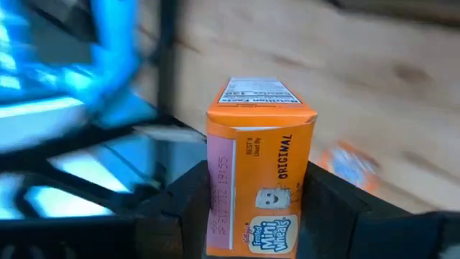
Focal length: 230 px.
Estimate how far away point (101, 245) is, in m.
0.036
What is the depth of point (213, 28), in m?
0.467
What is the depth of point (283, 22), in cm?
37.8
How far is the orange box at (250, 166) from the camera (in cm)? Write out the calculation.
Physical span ≈ 3.7 cm
Edges: (207, 166), (305, 168)
Apparent span = √((305 - 207)² + (168 - 166)²) = 98 px
Distance from the camera = focal length × physical span / apparent span = 230 × 3.7 / 98 = 8.7 cm
